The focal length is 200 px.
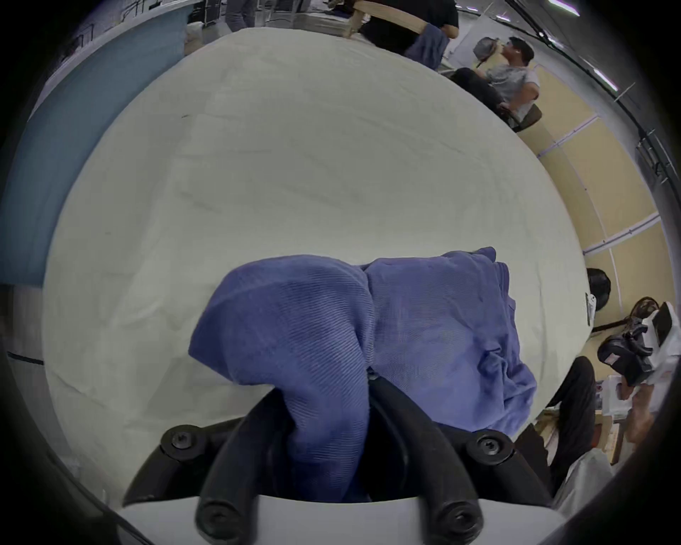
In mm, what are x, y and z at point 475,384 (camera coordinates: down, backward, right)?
(109, -152, 133)

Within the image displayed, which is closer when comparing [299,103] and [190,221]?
[190,221]

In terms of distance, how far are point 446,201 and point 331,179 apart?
0.458 feet

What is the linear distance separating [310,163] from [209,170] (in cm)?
9.2

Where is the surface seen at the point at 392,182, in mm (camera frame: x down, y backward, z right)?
(-94, -189, 53)

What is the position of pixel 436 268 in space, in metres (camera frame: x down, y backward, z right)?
(-0.004, -0.153, 0.077)

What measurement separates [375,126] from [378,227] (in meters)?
0.15

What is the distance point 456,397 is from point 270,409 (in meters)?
0.16

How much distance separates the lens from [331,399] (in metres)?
0.06

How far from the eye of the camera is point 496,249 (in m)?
0.22

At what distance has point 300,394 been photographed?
0.202ft

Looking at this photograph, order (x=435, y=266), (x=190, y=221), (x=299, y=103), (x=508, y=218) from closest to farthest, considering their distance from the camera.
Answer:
1. (x=190, y=221)
2. (x=435, y=266)
3. (x=299, y=103)
4. (x=508, y=218)

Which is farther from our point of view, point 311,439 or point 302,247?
point 302,247

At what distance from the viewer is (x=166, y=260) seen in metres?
0.11

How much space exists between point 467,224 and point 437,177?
0.07 meters

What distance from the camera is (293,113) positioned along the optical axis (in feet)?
0.59

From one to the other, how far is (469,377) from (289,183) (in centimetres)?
23.9

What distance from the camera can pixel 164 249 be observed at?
0.365 feet

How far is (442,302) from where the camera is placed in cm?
15.0

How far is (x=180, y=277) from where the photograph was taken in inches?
4.41

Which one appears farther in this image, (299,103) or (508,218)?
(508,218)

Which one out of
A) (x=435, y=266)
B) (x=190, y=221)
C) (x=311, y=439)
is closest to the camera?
(x=311, y=439)

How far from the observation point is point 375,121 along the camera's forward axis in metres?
0.21
